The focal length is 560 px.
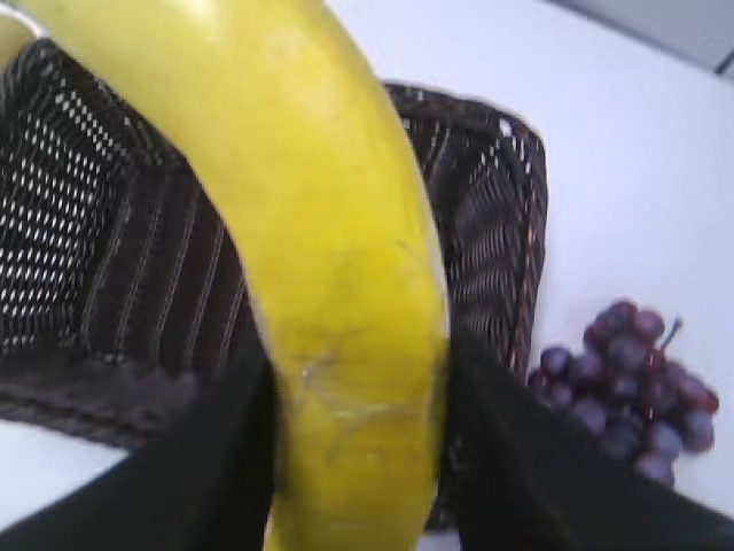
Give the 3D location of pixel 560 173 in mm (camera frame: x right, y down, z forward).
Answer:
(128, -54, 378)

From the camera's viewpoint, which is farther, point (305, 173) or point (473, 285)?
point (473, 285)

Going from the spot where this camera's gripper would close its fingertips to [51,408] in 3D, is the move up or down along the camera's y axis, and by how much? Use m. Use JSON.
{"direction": "down", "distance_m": 0.060}

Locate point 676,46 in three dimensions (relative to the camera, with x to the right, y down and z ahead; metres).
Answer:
(0.212, -0.144, 0.392)

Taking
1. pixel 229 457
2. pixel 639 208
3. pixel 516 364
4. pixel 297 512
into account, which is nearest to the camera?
pixel 229 457

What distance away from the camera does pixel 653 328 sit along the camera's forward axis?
0.316 meters

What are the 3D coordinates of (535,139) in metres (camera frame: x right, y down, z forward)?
(0.106, -0.074, 0.362)

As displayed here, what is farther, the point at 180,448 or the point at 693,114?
the point at 693,114

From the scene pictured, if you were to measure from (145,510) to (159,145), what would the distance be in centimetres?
36.7

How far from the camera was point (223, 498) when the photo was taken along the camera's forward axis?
2.73 inches

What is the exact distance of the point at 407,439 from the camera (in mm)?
96

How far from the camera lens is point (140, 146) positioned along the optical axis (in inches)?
15.60

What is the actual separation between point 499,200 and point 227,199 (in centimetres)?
29.2

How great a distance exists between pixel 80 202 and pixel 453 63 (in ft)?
0.924

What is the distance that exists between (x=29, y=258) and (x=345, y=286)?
357mm

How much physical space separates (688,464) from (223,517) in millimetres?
334

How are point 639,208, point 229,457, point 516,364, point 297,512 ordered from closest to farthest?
1. point 229,457
2. point 297,512
3. point 516,364
4. point 639,208

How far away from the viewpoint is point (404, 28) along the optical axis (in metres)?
0.425

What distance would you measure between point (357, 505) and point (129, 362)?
0.313m

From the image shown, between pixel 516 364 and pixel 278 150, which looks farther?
pixel 516 364

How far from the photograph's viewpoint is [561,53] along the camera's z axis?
40.7 cm

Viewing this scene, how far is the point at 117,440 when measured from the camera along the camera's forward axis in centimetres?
31.0

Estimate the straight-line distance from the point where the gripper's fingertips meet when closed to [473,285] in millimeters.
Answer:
235

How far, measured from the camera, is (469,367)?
9.8cm

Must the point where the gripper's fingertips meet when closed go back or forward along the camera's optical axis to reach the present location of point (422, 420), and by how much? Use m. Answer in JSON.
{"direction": "back", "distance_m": 0.024}

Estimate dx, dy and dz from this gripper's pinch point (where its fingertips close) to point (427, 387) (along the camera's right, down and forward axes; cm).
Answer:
(1.1, -0.3, -2.5)

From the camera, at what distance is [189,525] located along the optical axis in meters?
0.058
